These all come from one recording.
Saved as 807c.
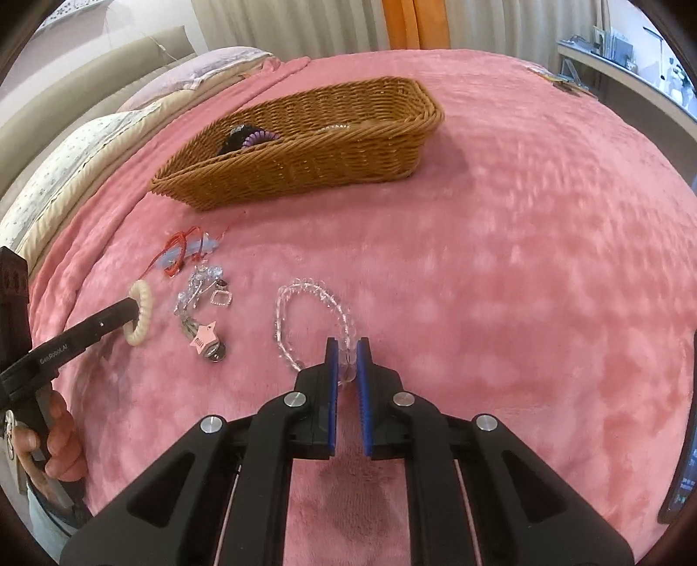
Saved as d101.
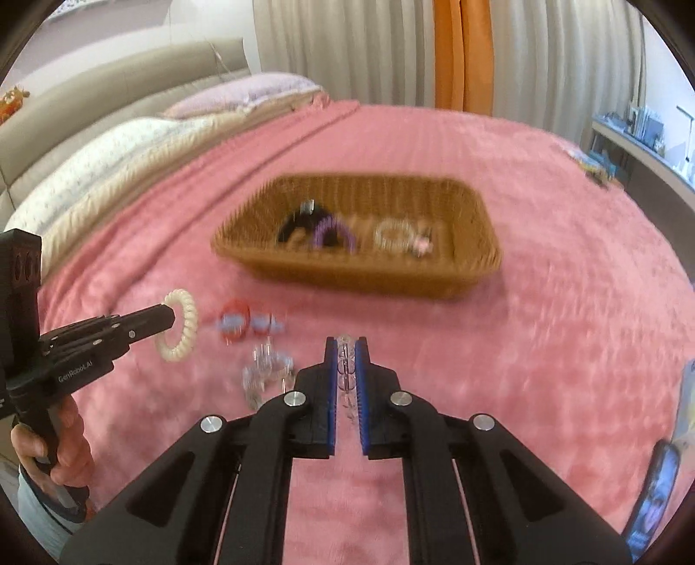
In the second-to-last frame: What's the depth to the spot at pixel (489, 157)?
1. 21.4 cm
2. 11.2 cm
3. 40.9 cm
1
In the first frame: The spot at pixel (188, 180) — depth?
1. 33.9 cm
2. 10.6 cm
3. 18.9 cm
3
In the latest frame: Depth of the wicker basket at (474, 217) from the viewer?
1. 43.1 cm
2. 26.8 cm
2
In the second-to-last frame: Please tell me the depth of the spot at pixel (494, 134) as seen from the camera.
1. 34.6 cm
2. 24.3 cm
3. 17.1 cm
2
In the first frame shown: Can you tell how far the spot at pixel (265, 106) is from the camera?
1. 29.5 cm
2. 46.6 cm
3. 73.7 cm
1
